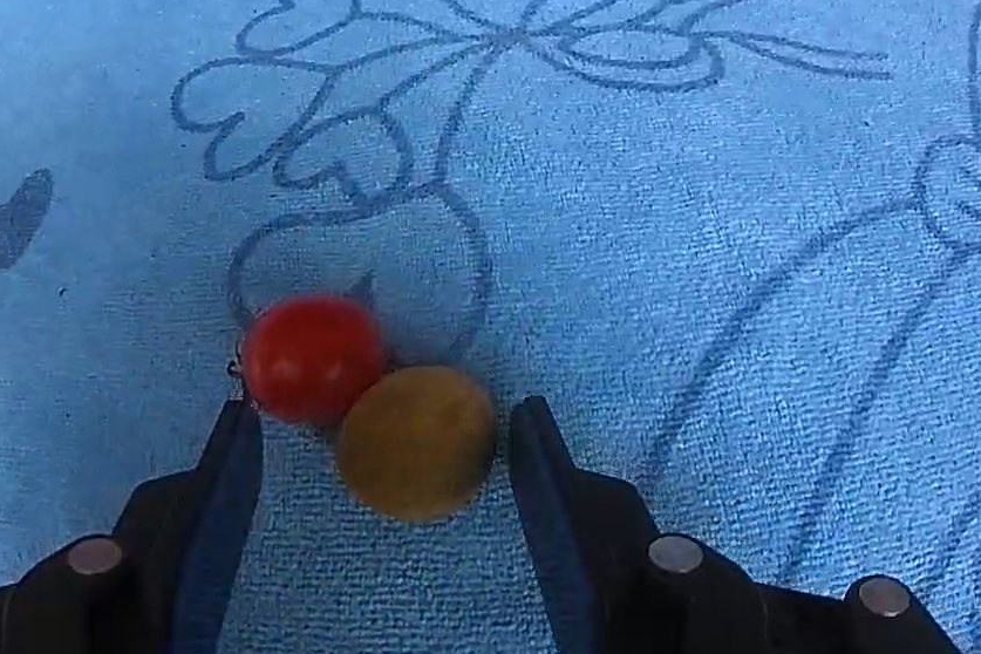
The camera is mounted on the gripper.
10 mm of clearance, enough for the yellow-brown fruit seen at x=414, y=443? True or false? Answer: False.
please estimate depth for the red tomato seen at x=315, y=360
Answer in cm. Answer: 12.8
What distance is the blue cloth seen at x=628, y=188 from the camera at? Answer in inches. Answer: 6.4
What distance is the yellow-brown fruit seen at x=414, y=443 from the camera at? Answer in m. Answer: 0.108
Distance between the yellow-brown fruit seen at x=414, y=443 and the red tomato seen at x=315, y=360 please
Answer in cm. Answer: 2.8
